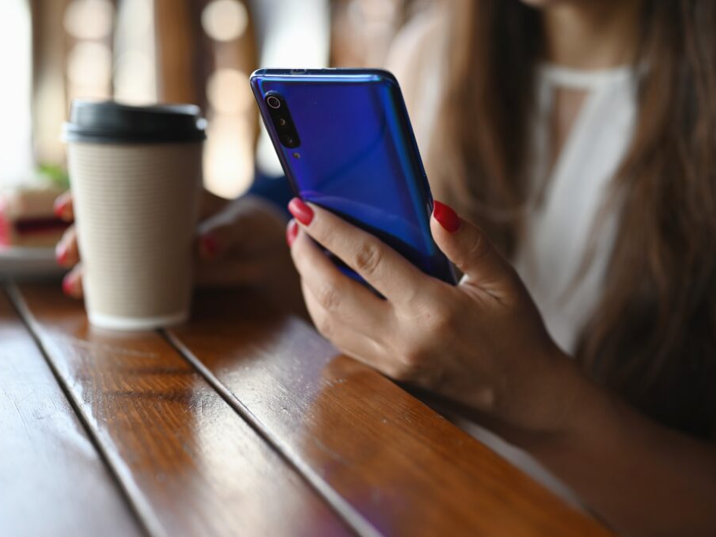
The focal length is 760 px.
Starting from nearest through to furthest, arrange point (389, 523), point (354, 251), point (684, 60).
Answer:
point (389, 523) → point (354, 251) → point (684, 60)

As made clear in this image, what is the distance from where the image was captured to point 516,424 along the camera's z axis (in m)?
0.70

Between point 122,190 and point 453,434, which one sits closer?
point 453,434

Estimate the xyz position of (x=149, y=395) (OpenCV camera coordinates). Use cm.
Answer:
(-15, 9, 56)

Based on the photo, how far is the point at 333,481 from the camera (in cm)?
43

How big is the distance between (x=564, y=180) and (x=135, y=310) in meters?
0.83

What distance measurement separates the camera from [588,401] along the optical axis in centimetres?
72

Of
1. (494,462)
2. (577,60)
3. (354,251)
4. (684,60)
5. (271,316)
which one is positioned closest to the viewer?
(494,462)

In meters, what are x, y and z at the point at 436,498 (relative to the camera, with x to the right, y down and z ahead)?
(0.04, 0.13, 0.42)

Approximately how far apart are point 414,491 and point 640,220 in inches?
30.8

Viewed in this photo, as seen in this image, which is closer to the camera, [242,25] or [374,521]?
[374,521]

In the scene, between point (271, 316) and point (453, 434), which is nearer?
point (453, 434)

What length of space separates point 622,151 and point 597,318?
0.31 m

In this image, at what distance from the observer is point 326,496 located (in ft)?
1.36

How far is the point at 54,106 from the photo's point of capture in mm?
4192

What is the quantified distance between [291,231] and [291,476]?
29cm

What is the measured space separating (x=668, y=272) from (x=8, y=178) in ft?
12.6

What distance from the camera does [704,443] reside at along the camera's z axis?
0.86m

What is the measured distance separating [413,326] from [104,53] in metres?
4.18

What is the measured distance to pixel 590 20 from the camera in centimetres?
130

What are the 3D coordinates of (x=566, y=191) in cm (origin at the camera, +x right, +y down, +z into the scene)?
(36, -13, 131)

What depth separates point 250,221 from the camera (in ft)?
3.05

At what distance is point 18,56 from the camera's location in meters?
4.07
